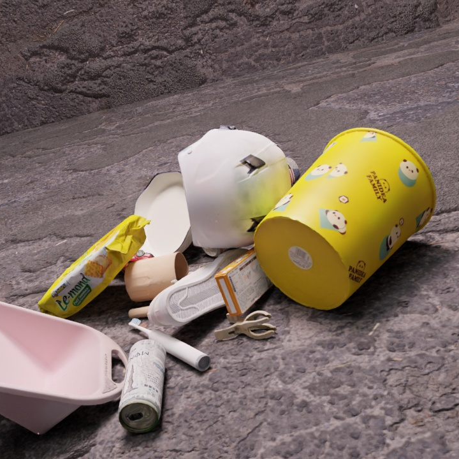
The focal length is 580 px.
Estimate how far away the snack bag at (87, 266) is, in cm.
115.2
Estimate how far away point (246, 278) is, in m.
0.991
